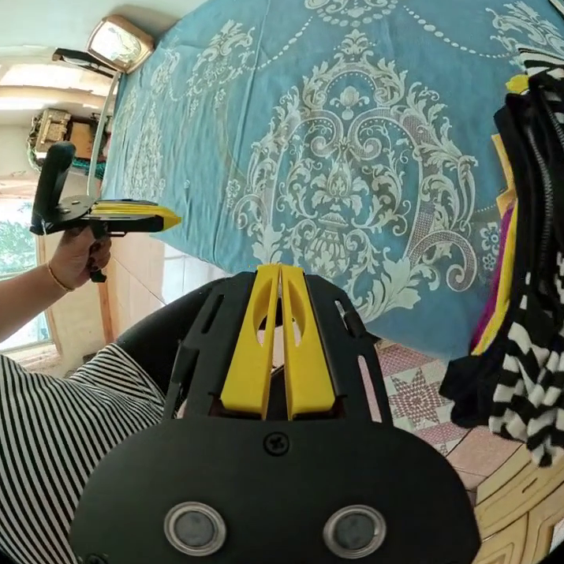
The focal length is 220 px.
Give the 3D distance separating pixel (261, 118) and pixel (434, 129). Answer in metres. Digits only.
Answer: 0.320
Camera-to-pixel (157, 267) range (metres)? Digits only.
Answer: 1.872
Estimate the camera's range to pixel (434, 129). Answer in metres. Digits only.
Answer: 0.222
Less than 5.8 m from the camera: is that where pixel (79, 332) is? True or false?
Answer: True.
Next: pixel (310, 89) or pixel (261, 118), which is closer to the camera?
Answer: pixel (310, 89)
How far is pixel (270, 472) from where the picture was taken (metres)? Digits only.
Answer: 0.041
